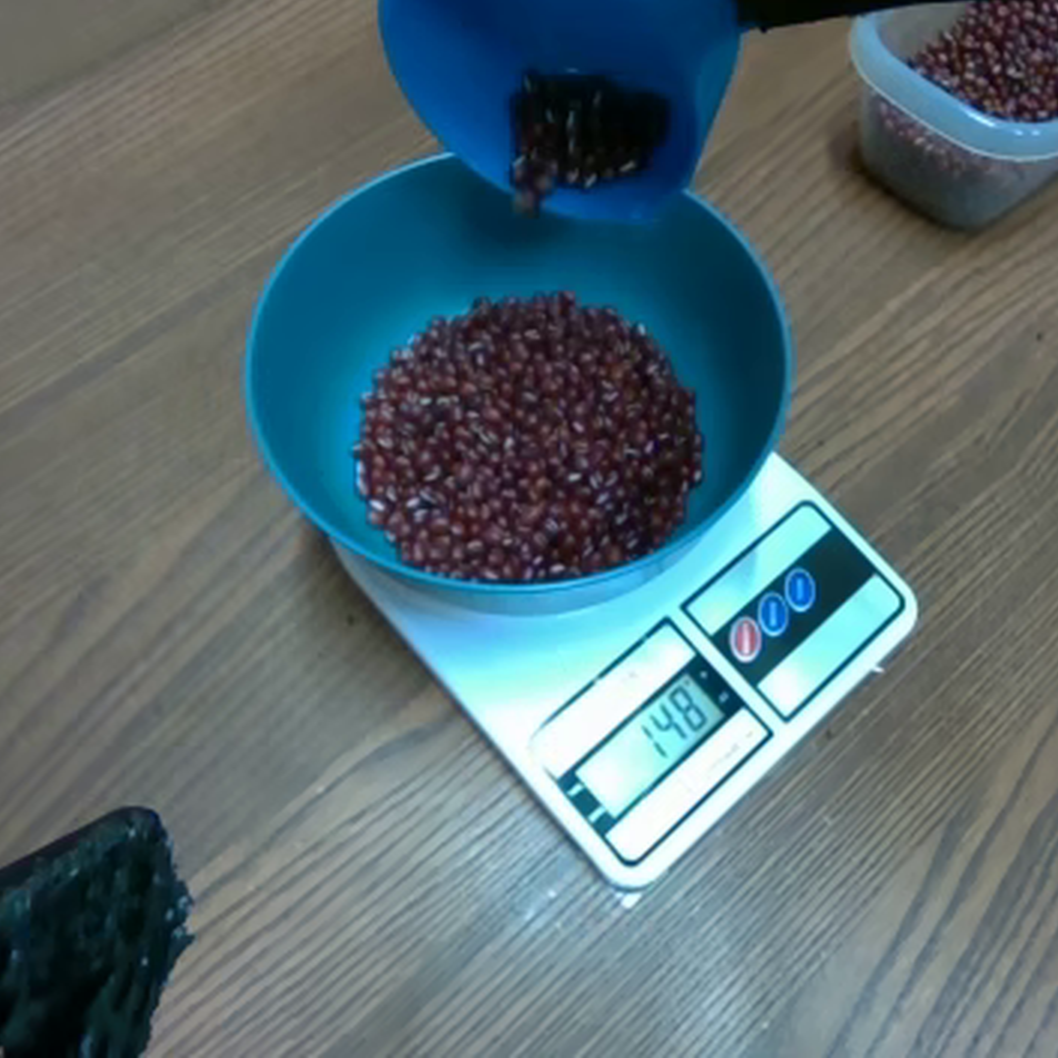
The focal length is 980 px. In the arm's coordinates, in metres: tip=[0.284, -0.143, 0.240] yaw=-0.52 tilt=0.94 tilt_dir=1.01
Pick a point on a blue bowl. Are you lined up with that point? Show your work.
Blue bowl: at (424, 247)
Where the gripper would land if lowered vertically: (613, 984)
Error right in the image ≈ -0.076 m
Error up in the image ≈ 0.237 m
Image right, in the arm's axes = (cos(yaw), sin(yaw)) = (cos(-0.52), sin(-0.52)) = (0.868, -0.497)
Image up, in the arm's axes = (-sin(yaw), cos(yaw)) = (0.497, 0.868)
Move = error right * image right + error up * image up = -0.076 * (0.868, -0.497) + 0.237 * (0.497, 0.868) = (0.052, 0.243) m
Goal = tip + move = (0.284, -0.143) + (0.052, 0.243) = (0.336, 0.100) m
Distance to move = sqrt(0.052^2 + 0.243^2) = 0.249 m
Lined up (within 0.02 m)? 0.249 >= 0.02, so no
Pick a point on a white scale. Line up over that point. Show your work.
White scale: at (642, 696)
Where the gripper would land if lowered vertically: (613, 984)
Error right in the image ≈ 0.007 m
Error up in the image ≈ 0.090 m
Image right, in the arm's axes = (cos(yaw), sin(yaw)) = (cos(-0.52), sin(-0.52)) = (0.868, -0.497)
Image up, in the arm's axes = (-sin(yaw), cos(yaw)) = (0.497, 0.868)
Move = error right * image right + error up * image up = 0.007 * (0.868, -0.497) + 0.090 * (0.497, 0.868) = (0.051, 0.075) m
Goal = tip + move = (0.284, -0.143) + (0.051, 0.075) = (0.335, -0.068) m
Distance to move = sqrt(0.051^2 + 0.075^2) = 0.091 m
Lined up to begin with (within 0.02 m)? 0.091 >= 0.02, so no
